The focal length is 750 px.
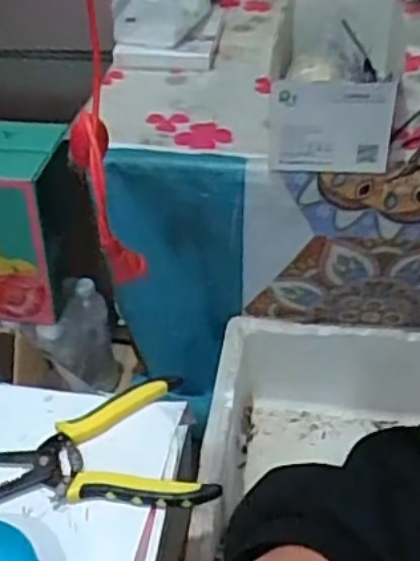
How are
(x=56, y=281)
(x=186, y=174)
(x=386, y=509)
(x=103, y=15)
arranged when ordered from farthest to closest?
1. (x=56, y=281)
2. (x=103, y=15)
3. (x=186, y=174)
4. (x=386, y=509)

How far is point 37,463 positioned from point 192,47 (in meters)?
0.679

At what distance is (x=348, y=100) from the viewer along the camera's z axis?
76.7 centimetres

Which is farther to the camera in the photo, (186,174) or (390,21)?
(390,21)

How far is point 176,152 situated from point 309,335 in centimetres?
29.2

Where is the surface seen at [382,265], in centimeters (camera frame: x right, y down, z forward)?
(19.7, -1.6, 88.8)

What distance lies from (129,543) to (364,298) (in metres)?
0.538

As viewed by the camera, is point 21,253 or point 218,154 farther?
point 21,253

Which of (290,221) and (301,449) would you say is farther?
(301,449)

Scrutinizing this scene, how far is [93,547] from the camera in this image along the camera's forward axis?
1.543 feet

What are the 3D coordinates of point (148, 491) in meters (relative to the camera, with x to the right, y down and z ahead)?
(-0.041, 0.143, 0.493)

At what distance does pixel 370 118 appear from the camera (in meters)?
0.775

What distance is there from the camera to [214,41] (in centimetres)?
105.1

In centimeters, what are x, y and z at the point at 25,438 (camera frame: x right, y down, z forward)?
(-13.8, 11.8, 54.5)

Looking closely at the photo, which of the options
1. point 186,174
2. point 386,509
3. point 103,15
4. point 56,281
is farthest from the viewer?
point 56,281

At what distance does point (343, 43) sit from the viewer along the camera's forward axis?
849 millimetres

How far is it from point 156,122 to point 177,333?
276 mm

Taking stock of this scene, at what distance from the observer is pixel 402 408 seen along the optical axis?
3.311 ft

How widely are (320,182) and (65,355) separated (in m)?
0.489

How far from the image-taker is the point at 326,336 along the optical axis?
95.6 centimetres

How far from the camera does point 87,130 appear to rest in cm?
52.0

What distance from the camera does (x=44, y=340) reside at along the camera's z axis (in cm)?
108.2

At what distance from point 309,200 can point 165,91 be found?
270 mm
